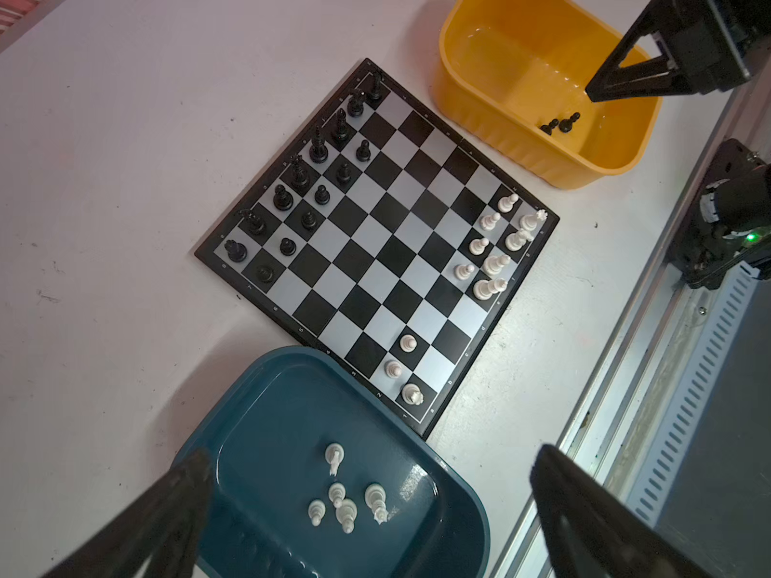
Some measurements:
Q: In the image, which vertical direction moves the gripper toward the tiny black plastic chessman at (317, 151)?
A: up
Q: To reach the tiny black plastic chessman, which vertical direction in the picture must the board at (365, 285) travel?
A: up
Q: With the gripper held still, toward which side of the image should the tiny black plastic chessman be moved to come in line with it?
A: right
